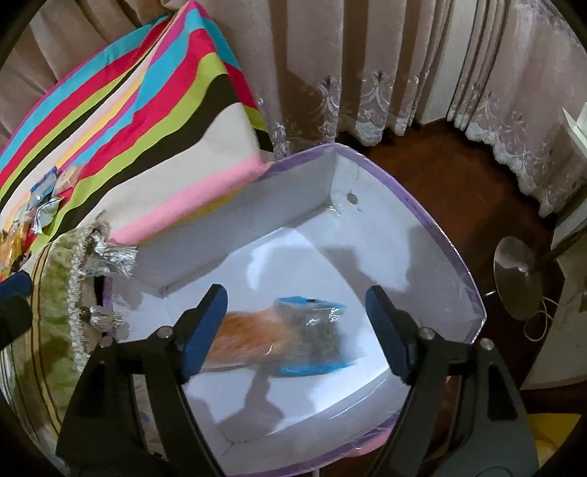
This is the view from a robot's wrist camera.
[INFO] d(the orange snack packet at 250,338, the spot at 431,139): 143.5 centimetres.
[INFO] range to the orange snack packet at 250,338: 22.7 centimetres.
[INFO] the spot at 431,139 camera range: 111.5 centimetres.
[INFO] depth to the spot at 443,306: 19.5 centimetres.
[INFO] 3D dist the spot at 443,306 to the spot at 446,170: 113.5 centimetres.
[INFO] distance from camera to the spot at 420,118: 100.6 centimetres.
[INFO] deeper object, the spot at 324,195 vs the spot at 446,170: The spot at 446,170.
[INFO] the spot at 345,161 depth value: 24.5 centimetres.
